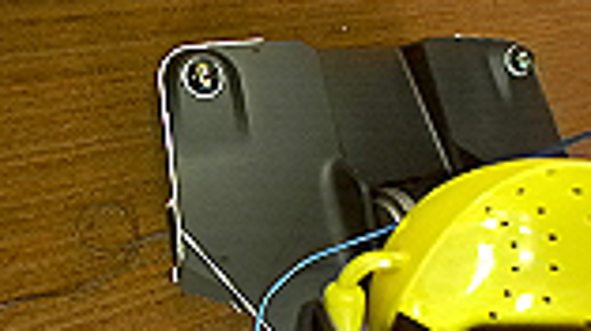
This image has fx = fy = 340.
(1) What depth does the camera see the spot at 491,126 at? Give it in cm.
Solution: about 56.0 cm
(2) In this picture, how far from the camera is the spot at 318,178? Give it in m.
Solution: about 0.445 m
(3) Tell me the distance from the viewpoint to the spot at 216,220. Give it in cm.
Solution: about 40.2 cm
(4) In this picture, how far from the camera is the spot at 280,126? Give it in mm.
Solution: about 457 mm
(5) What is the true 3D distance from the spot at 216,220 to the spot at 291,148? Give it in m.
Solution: about 0.133 m
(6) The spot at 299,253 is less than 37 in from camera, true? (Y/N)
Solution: Y
